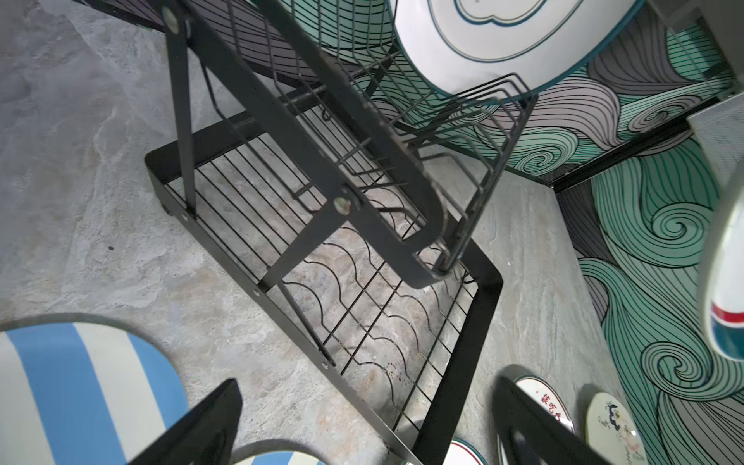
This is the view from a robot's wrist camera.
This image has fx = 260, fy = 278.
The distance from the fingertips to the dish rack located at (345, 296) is 254 millimetres.
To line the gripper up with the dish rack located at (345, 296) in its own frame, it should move 29 millimetres left and 134 millimetres down.
